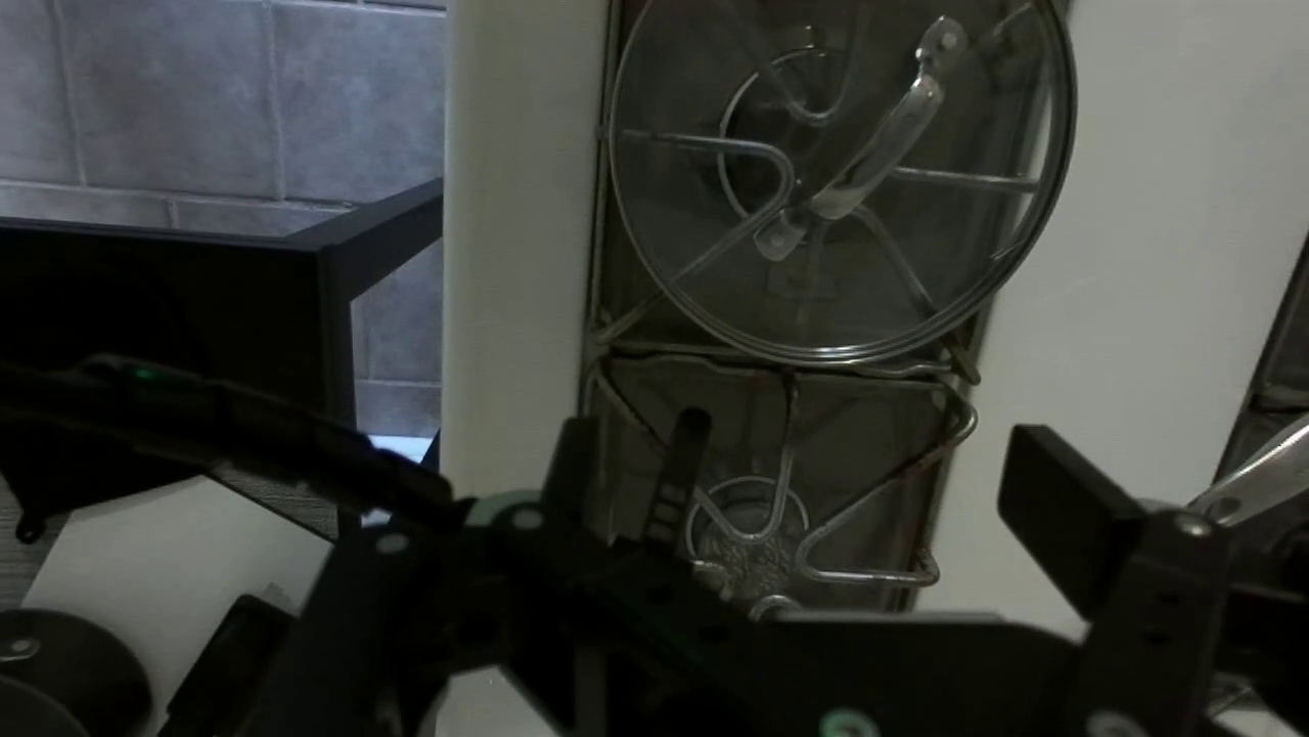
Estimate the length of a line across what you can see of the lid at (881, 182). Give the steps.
Real span: about 20.6 cm
Endpoints: (614, 182), (1061, 182)
Span in the image = 1061 - 614 = 447 px
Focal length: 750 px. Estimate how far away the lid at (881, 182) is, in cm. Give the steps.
Distance = focal length * real span / span in the image = 750 * 20.6 / 447 = 34.6 cm
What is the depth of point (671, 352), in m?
0.406
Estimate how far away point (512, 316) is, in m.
0.391
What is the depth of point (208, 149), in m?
1.169
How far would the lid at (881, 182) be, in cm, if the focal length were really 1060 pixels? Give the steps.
Distance = focal length * real span / span in the image = 1060 * 20.6 / 447 = 48.9 cm
